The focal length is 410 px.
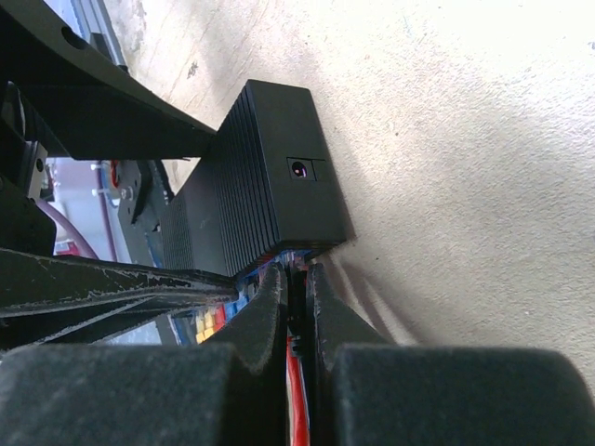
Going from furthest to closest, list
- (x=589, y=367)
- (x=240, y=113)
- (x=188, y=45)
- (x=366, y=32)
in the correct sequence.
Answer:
(x=188, y=45), (x=240, y=113), (x=366, y=32), (x=589, y=367)

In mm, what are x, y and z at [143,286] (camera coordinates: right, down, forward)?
(-52, 22, 137)

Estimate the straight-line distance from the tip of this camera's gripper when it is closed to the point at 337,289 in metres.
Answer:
0.025

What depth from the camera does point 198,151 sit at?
193 millimetres

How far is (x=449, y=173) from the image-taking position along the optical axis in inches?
4.68

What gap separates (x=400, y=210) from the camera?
0.136 metres

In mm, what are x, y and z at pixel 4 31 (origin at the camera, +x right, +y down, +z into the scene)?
(-92, -60, 127)

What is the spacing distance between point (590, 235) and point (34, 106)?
0.617 feet

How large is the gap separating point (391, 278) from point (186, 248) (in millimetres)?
118

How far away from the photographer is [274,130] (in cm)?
15.0

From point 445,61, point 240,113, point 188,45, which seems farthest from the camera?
point 188,45

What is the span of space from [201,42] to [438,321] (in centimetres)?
20.7

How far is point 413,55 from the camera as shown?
0.124 metres

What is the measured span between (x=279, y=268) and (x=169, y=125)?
83 mm

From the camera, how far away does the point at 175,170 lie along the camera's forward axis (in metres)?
0.303

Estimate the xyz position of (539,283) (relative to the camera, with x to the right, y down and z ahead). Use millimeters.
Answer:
(62, 16, 102)

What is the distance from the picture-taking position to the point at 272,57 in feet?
0.604

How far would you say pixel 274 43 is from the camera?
7.16 inches

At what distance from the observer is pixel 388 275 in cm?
14.3

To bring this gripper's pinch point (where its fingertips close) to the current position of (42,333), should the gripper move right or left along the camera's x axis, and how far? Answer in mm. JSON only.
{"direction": "left", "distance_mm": 90}

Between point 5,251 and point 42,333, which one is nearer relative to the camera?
point 5,251

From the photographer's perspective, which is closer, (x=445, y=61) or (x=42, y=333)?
(x=445, y=61)

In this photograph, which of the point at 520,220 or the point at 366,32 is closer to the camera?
the point at 520,220

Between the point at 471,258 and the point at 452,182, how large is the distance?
0.023 meters

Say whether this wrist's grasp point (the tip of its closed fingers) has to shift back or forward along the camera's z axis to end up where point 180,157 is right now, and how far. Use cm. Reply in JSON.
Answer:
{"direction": "forward", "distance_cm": 4.7}

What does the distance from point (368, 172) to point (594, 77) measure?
7.1cm

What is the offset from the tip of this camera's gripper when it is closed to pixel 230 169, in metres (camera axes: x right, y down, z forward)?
(-0.028, -0.050, 0.019)
